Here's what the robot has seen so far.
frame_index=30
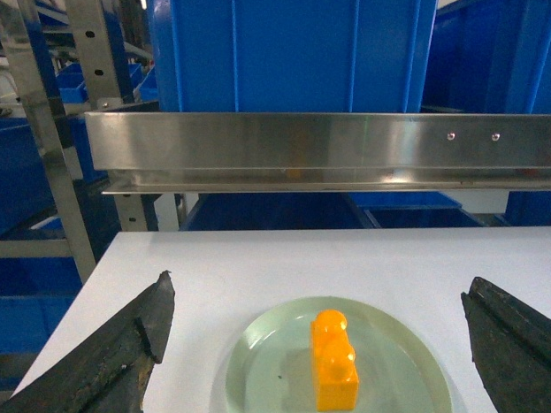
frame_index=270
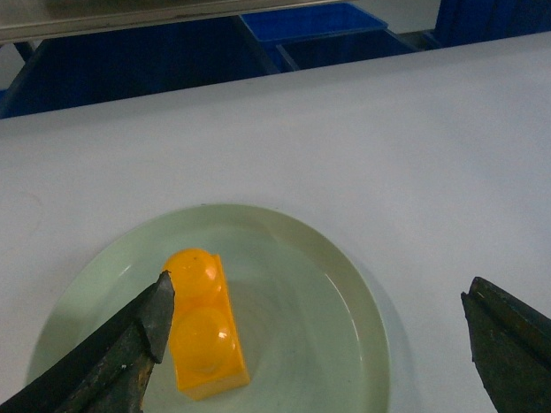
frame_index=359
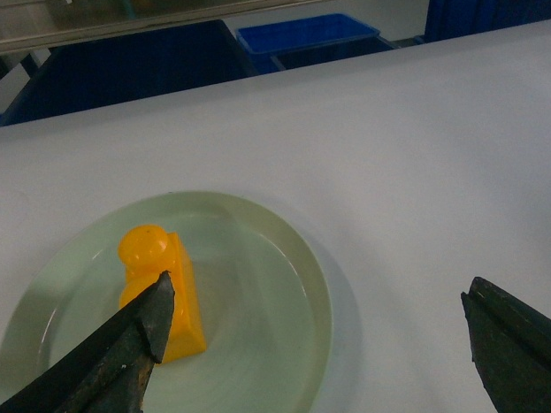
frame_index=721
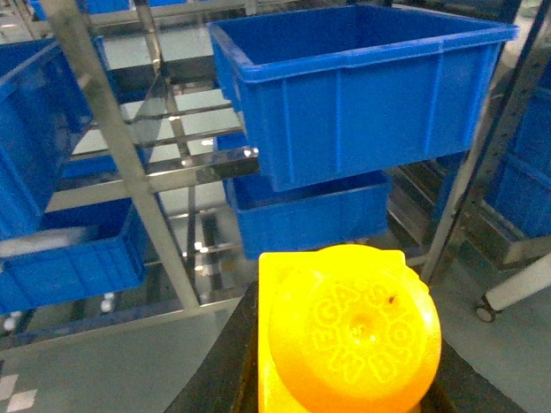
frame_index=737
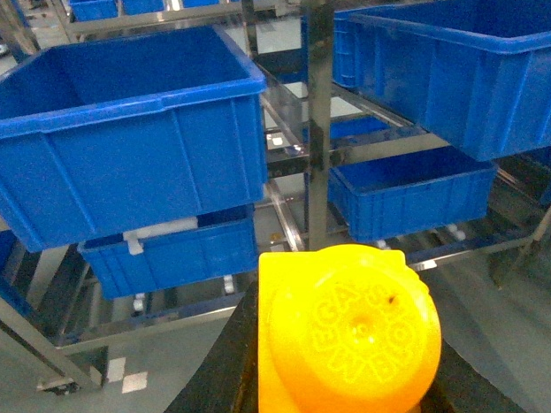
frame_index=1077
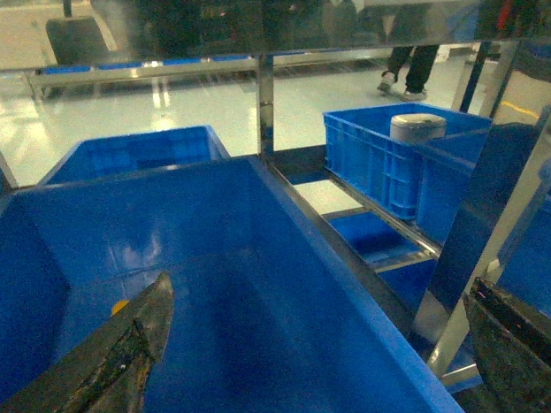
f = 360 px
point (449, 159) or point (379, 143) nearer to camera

point (449, 159)

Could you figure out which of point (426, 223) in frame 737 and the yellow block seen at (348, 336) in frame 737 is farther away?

point (426, 223) in frame 737

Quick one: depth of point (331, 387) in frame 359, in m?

0.190 m

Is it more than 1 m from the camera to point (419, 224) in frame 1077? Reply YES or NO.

NO

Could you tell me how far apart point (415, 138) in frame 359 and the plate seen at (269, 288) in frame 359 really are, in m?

0.197 m

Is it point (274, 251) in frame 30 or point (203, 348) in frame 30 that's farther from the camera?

point (274, 251) in frame 30

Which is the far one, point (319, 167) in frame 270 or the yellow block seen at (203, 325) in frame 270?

point (319, 167) in frame 270

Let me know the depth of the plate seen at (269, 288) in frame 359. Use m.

0.227 m

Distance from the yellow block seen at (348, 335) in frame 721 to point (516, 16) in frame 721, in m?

0.723 m

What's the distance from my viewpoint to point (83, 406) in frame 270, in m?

0.064 m

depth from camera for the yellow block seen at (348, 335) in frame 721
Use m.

0.059 m

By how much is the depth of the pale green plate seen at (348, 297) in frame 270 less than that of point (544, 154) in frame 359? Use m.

0.089 m

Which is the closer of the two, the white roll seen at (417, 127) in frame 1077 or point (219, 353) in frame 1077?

point (219, 353) in frame 1077

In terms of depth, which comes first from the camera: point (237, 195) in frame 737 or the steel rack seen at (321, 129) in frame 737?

point (237, 195) in frame 737

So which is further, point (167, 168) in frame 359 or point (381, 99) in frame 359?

point (381, 99) in frame 359

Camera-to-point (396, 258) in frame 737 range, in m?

0.075 m

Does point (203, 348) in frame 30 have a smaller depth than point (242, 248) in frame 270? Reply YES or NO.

NO

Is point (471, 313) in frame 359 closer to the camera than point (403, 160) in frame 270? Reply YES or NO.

YES

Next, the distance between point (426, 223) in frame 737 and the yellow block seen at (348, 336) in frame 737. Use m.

1.076 m

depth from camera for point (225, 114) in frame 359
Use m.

0.359 m

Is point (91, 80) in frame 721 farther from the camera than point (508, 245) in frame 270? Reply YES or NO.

YES

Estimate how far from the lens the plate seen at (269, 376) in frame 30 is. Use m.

0.303 m

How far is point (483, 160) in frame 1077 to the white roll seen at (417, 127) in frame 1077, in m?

0.699 m

